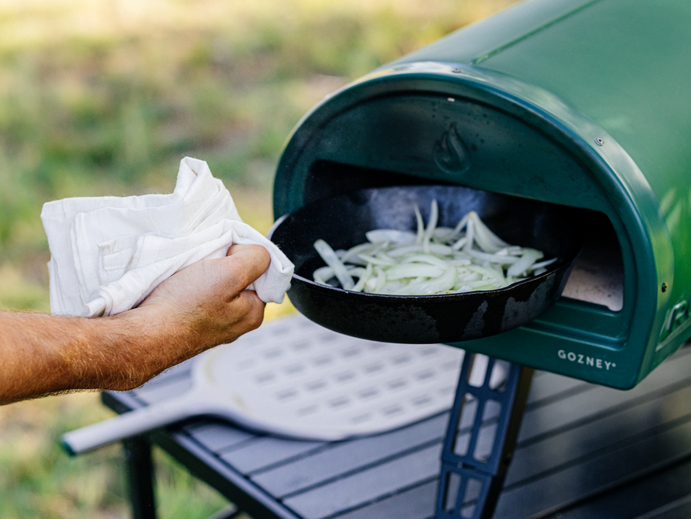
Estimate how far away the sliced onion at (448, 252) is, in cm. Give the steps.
Edge pixels: (312, 276), (556, 259)
Actual size ≈ 21.7 cm
Size in the image = √((556 − 312)² + (276 − 259)²) = 245 px
Focal length ≈ 2300 px
Distance from the camera = focal length × actual size ÷ size in the image = 2300 × 21.7 ÷ 245 = 203.7 cm
